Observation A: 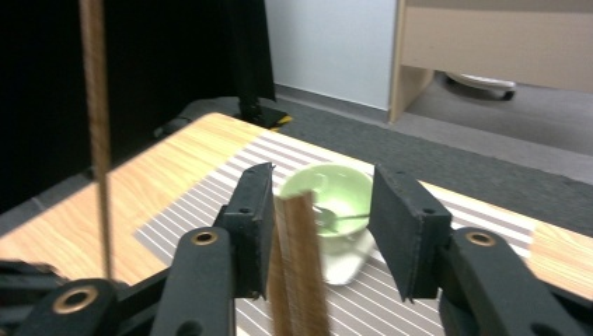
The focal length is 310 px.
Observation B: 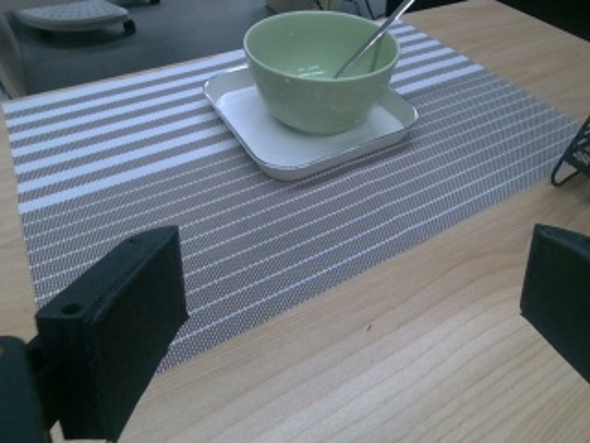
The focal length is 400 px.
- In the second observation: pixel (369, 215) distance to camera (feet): 1
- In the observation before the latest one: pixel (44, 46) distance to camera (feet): 4
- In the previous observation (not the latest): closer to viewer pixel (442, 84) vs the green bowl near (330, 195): green bowl near (330, 195)
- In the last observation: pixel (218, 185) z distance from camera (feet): 1
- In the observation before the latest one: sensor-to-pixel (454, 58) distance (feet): 4
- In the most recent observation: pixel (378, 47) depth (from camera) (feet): 1
